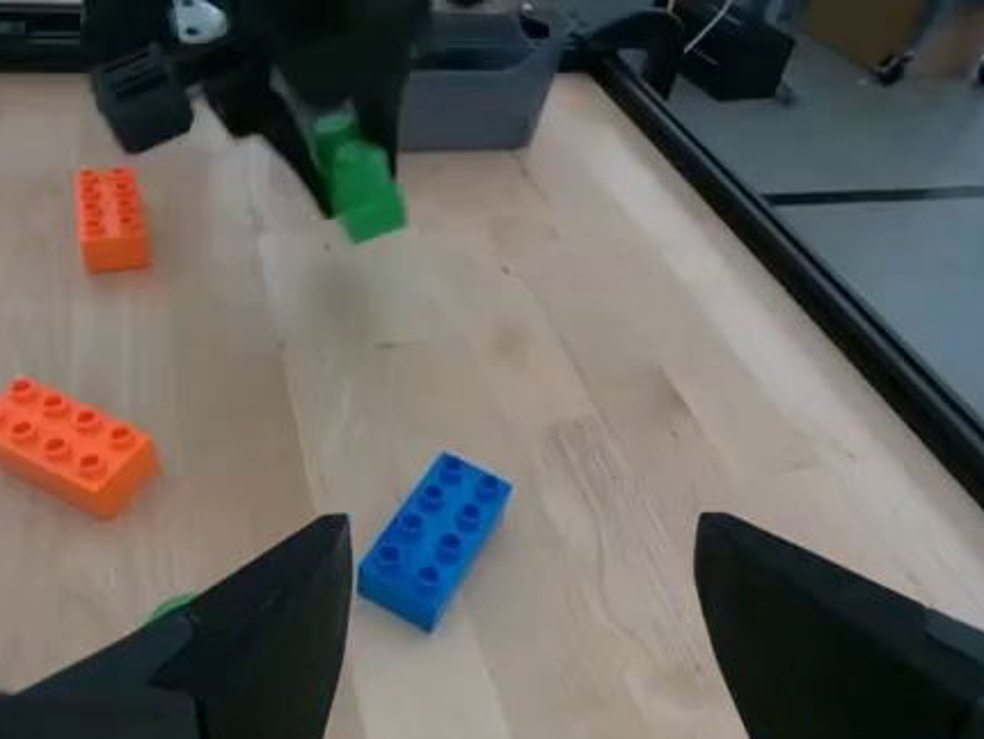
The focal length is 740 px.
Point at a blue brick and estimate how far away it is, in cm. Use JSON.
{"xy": [435, 534], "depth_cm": 26.8}
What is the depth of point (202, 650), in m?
0.07
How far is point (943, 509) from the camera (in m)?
0.33
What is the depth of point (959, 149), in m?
2.54
